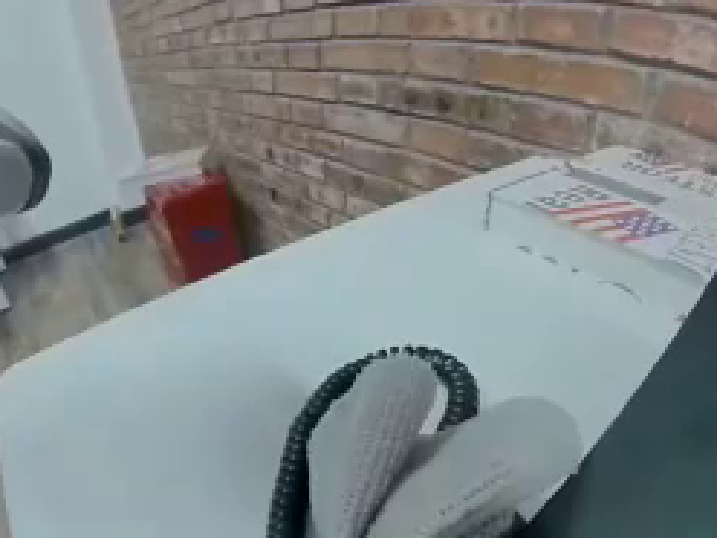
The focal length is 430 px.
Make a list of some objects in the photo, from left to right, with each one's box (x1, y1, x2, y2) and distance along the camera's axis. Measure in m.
white cardboard box: [119, 145, 208, 208]; 1.207 m
red box: [145, 174, 243, 286]; 1.183 m

